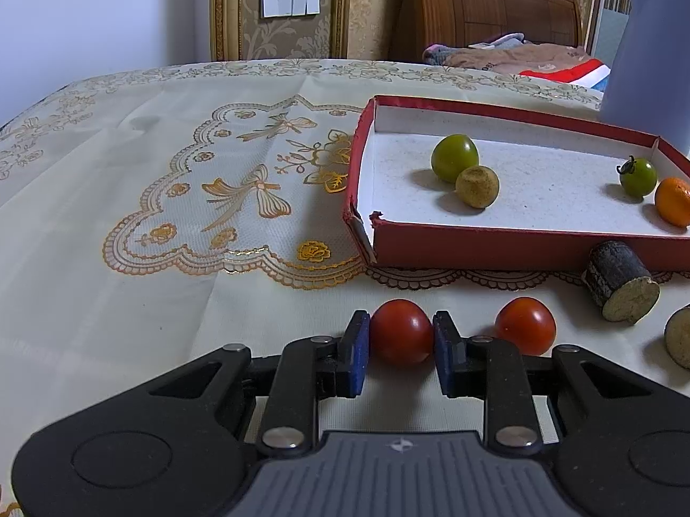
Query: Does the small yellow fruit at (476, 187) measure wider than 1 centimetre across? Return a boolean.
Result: True
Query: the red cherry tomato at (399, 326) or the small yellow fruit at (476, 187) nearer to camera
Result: The red cherry tomato
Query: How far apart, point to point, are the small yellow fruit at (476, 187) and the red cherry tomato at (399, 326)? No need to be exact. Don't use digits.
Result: Thirteen centimetres
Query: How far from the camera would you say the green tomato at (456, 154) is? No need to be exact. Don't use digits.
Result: Twenty-seven centimetres
